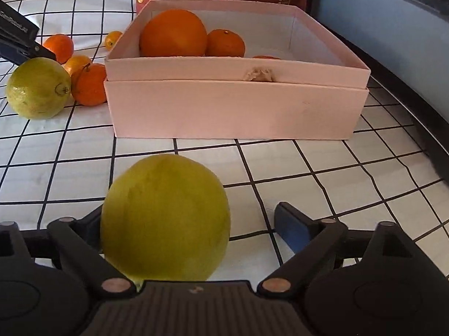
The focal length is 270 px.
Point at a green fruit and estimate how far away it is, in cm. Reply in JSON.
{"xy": [165, 218], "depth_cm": 9.4}
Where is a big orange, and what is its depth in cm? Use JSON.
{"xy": [173, 33], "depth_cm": 25.0}
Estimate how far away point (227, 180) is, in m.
0.184
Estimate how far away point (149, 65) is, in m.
0.175
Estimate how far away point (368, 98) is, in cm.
27.4
